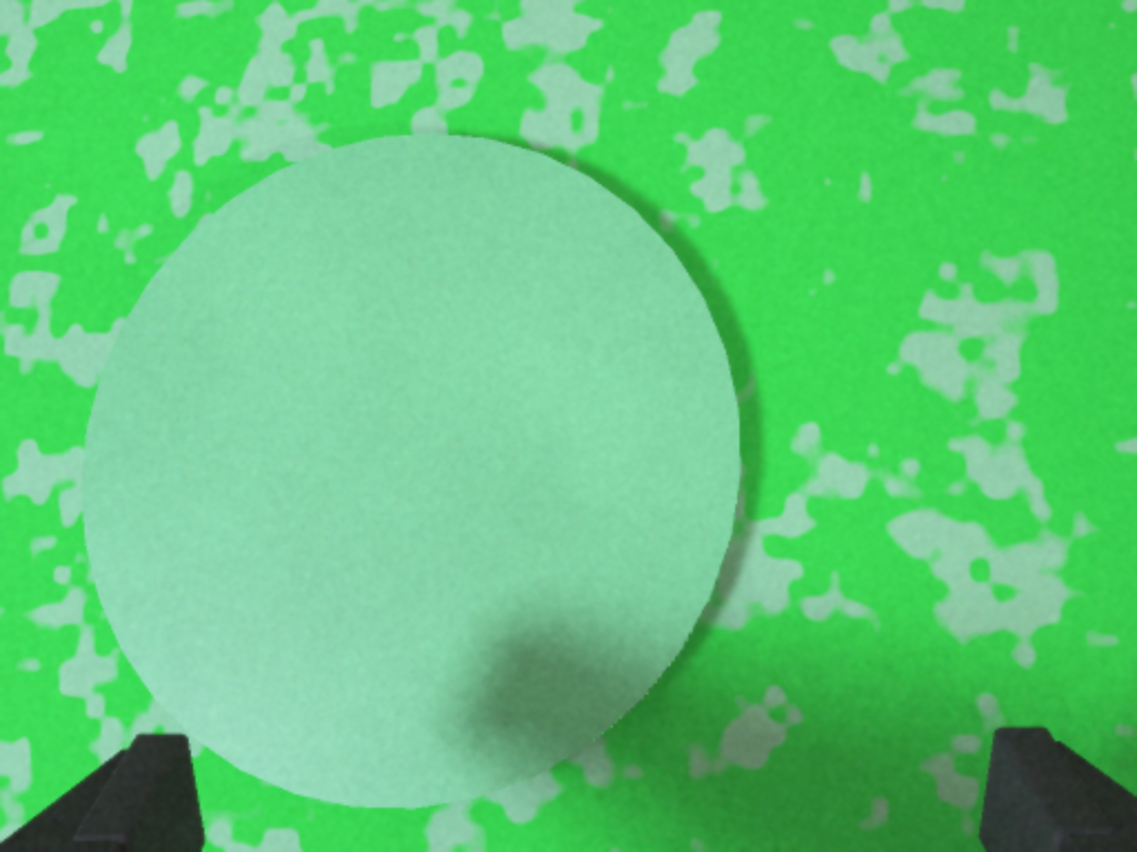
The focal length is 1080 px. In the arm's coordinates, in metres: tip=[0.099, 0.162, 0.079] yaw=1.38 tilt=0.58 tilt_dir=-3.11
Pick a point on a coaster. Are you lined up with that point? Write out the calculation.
Coaster: at (411, 471)
Where the gripper would land: (623, 754)
Gap right in the picture ~ -0.030 m
Gap up in the picture ~ 0.041 m
Picture right, in the arm's axes = (cos(yaw), sin(yaw)) = (cos(1.38), sin(1.38)) = (0.190, 0.982)
Picture up, in the arm's axes = (-sin(yaw), cos(yaw)) = (-0.982, 0.190)
Move = gap right * picture right + gap up * picture up = -0.030 * (0.190, 0.982) + 0.041 * (-0.982, 0.190) = (-0.046, -0.022) m
New position = tip + move = (0.099, 0.162) + (-0.046, -0.022) = (0.053, 0.140) m
Distance to move = sqrt((-0.046)**2 + (-0.022)**2) = 0.051 m
Lined up (within 0.02 m)? 0.051 >= 0.02, so no
